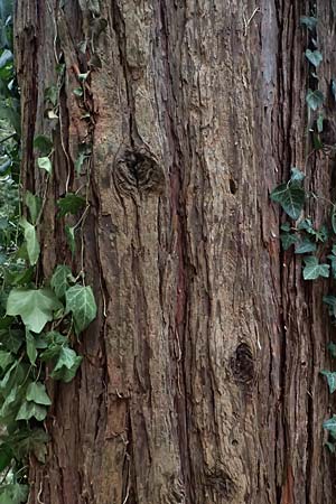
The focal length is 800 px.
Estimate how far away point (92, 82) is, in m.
1.048
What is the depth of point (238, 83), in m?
1.050
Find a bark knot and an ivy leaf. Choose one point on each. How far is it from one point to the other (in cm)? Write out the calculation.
Bark knot: pixel (137, 171), depth ≈ 103.1 cm
Ivy leaf: pixel (33, 307), depth ≈ 105.4 cm
Gap in the image plane ≈ 22.3 cm
Depth gap = 105.4 - 103.1 = 2.3 cm
Distance = √(gap in the image plane² + depth gap²) = √(22.3² + 2.3²) = 22.4 cm
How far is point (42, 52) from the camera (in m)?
1.113
